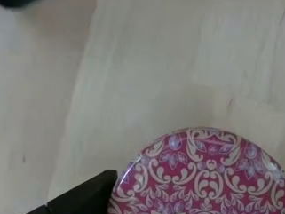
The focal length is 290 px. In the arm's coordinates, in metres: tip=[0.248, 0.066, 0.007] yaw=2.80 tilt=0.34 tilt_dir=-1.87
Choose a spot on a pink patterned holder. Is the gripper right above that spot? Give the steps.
Pink patterned holder: pixel (202, 210)
Where the gripper would land: (198, 183)
Gap right in the picture ~ 0.000 m
Gap up in the picture ~ -0.003 m
Picture right, in the arm's axes = (cos(yaw), sin(yaw)) = (cos(2.80), sin(2.80)) = (-0.942, 0.335)
Picture up, in the arm's axes = (-sin(yaw), cos(yaw)) = (-0.335, -0.942)
Move = gap right * picture right + gap up * picture up = 0.000 * (-0.942, 0.335) + (-0.003) * (-0.335, -0.942) = (0.001, 0.003) m
New position = tip + move = (0.248, 0.066) + (0.001, 0.003) = (0.249, 0.069) m
Length of the move = sqrt(0.001**2 + 0.003**2) = 0.003 m
Lined up (within 0.02 m)? 0.003 < 0.02, so yes
